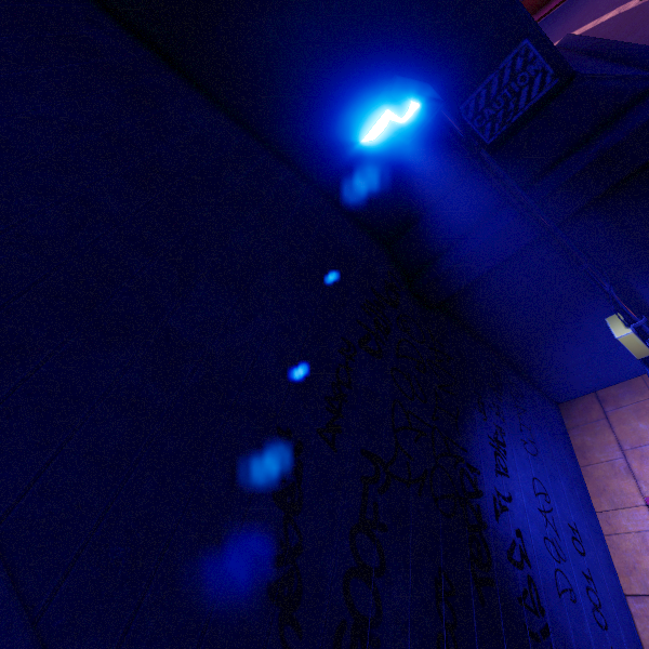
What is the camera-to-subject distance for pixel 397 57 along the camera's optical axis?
403cm

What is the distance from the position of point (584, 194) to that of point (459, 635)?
451 centimetres

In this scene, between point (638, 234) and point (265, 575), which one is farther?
point (638, 234)

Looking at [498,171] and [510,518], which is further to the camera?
[510,518]

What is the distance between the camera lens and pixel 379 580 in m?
2.58

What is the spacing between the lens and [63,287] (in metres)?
2.26

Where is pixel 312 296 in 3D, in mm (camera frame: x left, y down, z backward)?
(139, -308, -3813)

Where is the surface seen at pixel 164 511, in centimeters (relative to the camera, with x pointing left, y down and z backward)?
(91, 107, -198)

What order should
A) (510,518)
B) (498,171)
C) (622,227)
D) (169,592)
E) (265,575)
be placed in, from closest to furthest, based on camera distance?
1. (169,592)
2. (265,575)
3. (498,171)
4. (510,518)
5. (622,227)

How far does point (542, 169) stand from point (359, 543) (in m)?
4.48

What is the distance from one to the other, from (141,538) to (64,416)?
786 millimetres

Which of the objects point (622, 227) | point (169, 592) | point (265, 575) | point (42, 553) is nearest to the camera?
point (42, 553)

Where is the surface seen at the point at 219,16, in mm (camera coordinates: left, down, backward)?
(1277, -3726, -4091)

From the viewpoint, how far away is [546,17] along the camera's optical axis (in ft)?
71.0

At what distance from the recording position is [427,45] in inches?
154

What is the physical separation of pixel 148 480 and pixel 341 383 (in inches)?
73.0

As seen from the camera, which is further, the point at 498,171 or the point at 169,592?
the point at 498,171

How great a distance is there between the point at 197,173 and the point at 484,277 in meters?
4.17

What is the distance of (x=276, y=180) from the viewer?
183 inches

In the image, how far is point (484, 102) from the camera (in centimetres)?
415

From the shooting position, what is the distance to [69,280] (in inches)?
90.7

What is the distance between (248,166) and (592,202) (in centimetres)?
429

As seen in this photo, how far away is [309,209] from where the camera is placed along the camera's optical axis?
4787 millimetres
